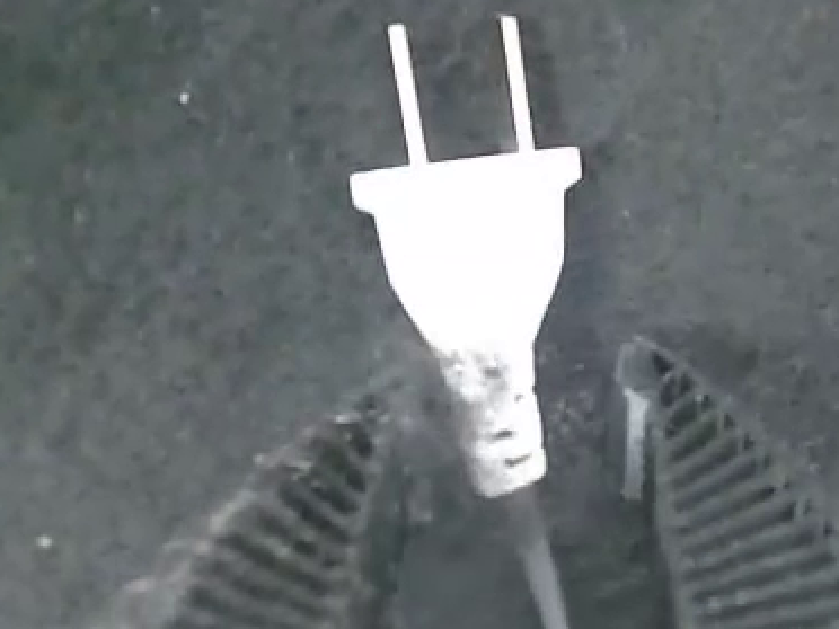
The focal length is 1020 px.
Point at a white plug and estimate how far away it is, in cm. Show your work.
Pixel: (474, 253)
Opposite edges: (390, 285), (564, 210)
Size in the image = sqrt((564 - 390)^2 + (285 - 210)^2) = 189 px
Real size ≈ 2.1 cm
Distance = focal length * real size / size in the image = 1020 * 2.1 / 189 = 11.3 cm
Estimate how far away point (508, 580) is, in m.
0.13
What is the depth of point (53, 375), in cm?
12.0
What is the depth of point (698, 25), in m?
0.12
